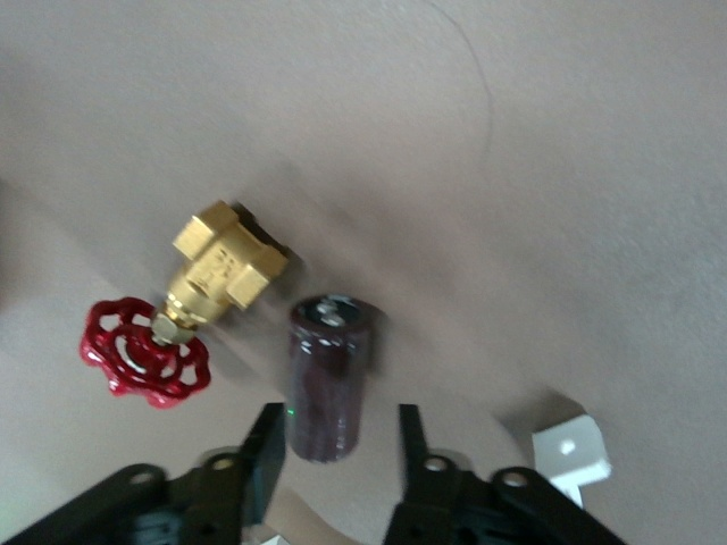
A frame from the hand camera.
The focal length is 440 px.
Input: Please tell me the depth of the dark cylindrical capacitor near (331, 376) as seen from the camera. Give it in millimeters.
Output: I'd say 156 millimeters.
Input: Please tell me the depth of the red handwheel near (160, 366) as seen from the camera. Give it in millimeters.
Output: I'd say 168 millimeters.
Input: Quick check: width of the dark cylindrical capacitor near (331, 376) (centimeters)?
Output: It measures about 2.8 centimeters.
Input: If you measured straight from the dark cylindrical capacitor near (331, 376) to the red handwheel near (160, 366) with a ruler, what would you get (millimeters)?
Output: About 67 millimeters.
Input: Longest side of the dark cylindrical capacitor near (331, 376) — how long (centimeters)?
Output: Somewhere around 6.5 centimeters.
